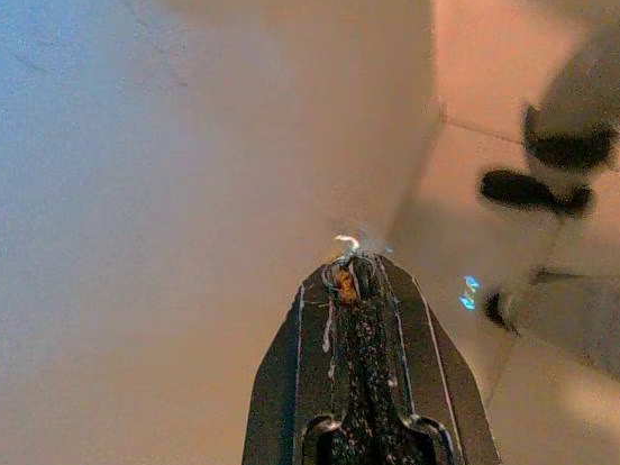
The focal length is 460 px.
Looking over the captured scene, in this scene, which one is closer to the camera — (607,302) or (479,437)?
(479,437)

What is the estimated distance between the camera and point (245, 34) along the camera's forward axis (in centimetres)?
25.3

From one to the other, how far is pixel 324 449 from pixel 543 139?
0.470 m

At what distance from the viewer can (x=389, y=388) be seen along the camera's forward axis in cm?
6.9

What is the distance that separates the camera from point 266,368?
0.075 meters

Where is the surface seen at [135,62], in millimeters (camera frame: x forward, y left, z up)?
(198, 78, 76)

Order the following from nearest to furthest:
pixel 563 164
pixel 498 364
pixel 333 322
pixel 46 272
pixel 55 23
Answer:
pixel 333 322 → pixel 55 23 → pixel 46 272 → pixel 563 164 → pixel 498 364

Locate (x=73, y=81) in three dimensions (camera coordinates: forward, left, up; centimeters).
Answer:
(17.7, 9.4, 6.0)

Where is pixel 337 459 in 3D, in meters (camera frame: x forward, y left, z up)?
(0.064, -0.004, -0.031)

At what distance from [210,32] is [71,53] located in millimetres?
78

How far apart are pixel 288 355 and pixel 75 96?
0.516 ft

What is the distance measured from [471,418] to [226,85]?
0.756 feet

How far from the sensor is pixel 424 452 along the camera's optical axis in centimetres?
6.3

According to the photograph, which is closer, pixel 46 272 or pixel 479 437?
pixel 479 437

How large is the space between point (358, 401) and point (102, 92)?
17.5cm

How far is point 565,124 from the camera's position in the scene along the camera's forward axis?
0.418 meters

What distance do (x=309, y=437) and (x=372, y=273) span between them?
0.131 feet

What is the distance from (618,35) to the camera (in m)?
0.327

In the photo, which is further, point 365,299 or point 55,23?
point 55,23

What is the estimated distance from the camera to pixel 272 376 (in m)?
0.073

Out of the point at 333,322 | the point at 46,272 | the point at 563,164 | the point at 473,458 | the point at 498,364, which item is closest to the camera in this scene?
the point at 473,458

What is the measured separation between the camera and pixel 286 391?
7.0 cm

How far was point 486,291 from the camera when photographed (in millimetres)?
747
